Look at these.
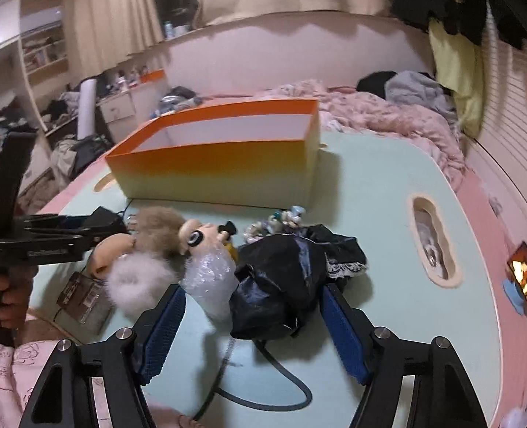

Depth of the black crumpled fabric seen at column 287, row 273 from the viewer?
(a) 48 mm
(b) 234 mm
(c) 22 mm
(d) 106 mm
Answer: (d) 106 mm
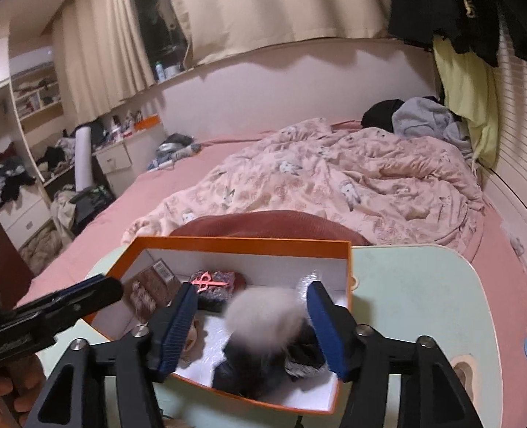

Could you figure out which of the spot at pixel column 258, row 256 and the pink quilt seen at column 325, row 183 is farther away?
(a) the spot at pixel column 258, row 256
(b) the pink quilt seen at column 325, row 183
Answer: (b) the pink quilt seen at column 325, row 183
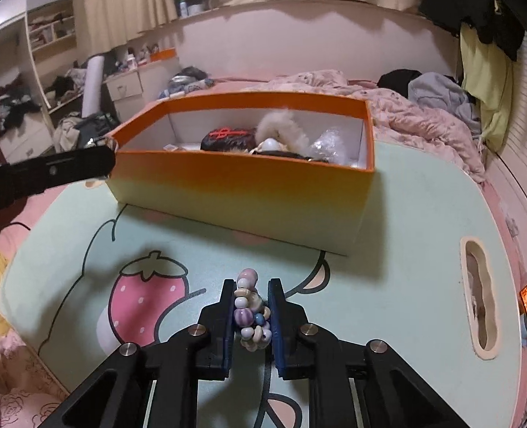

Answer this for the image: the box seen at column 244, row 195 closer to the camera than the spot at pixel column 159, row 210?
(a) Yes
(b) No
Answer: (a) Yes
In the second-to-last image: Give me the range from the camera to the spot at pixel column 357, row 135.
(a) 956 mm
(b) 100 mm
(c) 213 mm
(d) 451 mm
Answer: (a) 956 mm
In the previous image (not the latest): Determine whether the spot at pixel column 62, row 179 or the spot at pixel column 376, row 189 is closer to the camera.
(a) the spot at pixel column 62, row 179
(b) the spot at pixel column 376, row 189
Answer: (b) the spot at pixel column 376, row 189
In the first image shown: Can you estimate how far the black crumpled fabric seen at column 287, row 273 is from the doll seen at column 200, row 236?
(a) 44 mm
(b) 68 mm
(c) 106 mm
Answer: (b) 68 mm
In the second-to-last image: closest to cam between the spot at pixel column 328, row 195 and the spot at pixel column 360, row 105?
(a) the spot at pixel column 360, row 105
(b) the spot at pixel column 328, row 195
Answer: (b) the spot at pixel column 328, row 195
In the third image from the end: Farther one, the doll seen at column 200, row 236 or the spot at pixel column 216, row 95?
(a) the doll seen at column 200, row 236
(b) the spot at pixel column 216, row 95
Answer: (b) the spot at pixel column 216, row 95
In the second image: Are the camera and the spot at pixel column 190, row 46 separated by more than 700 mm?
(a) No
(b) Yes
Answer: (b) Yes
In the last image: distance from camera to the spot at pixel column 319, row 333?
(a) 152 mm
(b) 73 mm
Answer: (b) 73 mm
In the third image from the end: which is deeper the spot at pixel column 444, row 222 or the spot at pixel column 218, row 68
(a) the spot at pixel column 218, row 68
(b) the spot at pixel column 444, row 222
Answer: (a) the spot at pixel column 218, row 68
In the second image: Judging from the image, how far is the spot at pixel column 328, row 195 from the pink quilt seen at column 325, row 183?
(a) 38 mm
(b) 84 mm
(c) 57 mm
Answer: (a) 38 mm
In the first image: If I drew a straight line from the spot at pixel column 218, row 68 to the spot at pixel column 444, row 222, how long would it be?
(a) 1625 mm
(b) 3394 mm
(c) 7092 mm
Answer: (a) 1625 mm
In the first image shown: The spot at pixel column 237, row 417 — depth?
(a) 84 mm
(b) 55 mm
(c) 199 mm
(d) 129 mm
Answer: (a) 84 mm
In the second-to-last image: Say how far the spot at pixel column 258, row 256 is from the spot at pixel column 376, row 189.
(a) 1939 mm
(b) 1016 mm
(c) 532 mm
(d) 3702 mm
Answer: (c) 532 mm
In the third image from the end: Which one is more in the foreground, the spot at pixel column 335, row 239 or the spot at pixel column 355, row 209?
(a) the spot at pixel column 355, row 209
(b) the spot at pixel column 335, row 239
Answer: (b) the spot at pixel column 335, row 239
